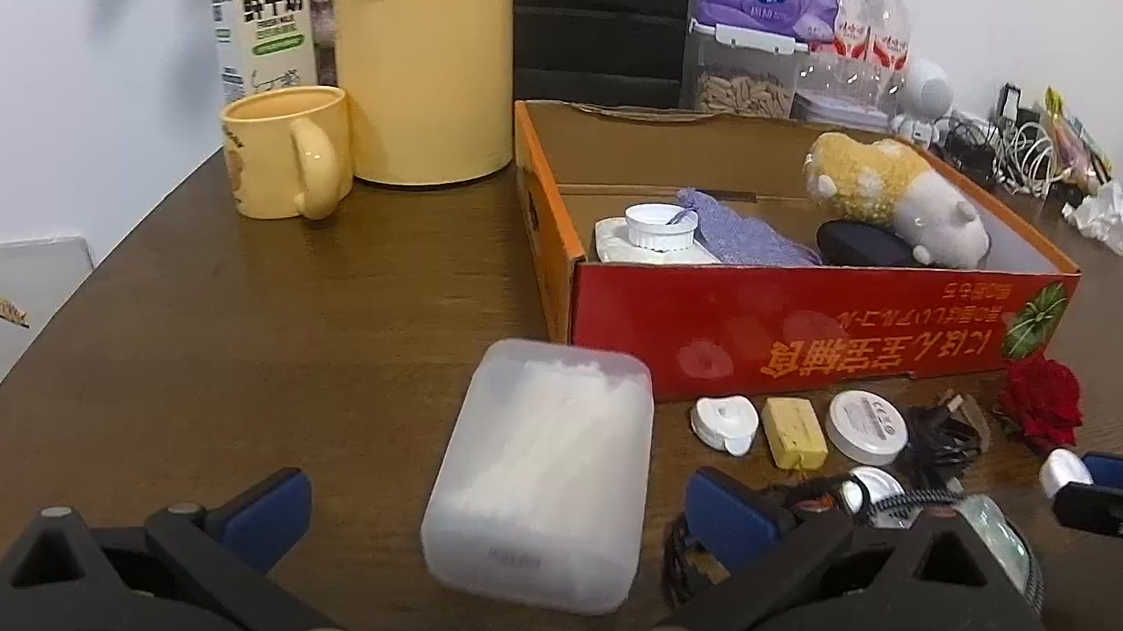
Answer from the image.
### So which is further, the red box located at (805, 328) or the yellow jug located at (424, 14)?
The yellow jug

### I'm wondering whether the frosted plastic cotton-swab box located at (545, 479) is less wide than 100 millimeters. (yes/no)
Yes

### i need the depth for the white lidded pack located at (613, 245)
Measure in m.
Roughly 0.326 meters

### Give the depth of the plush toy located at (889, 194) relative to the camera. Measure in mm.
Roughly 314 millimeters

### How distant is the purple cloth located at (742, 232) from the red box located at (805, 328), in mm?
Roughly 118 millimeters

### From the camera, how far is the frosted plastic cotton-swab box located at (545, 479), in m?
Roughly 0.167 meters

